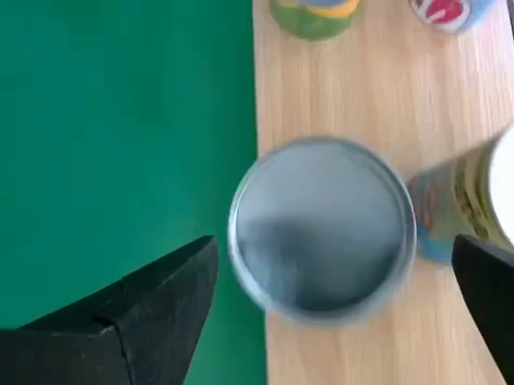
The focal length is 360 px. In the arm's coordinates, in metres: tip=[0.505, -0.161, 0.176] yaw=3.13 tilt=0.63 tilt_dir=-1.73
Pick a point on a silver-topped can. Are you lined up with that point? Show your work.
Silver-topped can: at (322, 228)
Spot straight below the gripper: (330, 260)
Offset right in the picture ≈ -0.003 m
Offset up in the picture ≈ 0.012 m
Picture right, in the arm's axes = (cos(yaw), sin(yaw)) = (cos(3.13), sin(3.13)) = (-1.000, 0.012)
Picture up, in the arm's axes = (-sin(yaw), cos(yaw)) = (-0.012, -1.000)
Move = offset right × picture right + offset up × picture up = -0.003 × (-1.000, 0.012) + 0.012 × (-0.012, -1.000) = (0.003, -0.012) m
New position = tip + move = (0.505, -0.161) + (0.003, -0.012) = (0.508, -0.173) m
Distance to move = √(0.003² + (-0.012)²) = 0.012 m
Lined up (within 0.02 m)? 0.012 < 0.02, so yes
